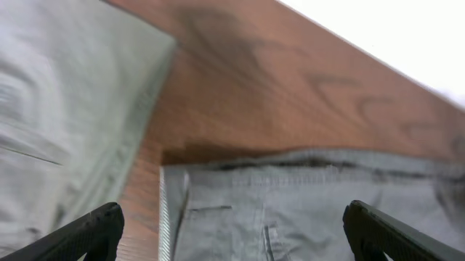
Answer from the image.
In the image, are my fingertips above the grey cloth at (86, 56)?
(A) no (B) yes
(A)
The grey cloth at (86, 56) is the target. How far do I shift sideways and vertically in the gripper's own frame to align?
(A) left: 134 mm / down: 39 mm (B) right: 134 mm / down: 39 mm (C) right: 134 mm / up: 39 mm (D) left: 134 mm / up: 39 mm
(D)
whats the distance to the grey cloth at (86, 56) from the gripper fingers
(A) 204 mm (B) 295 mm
(A)
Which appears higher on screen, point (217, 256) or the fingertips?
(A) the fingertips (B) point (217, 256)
(A)
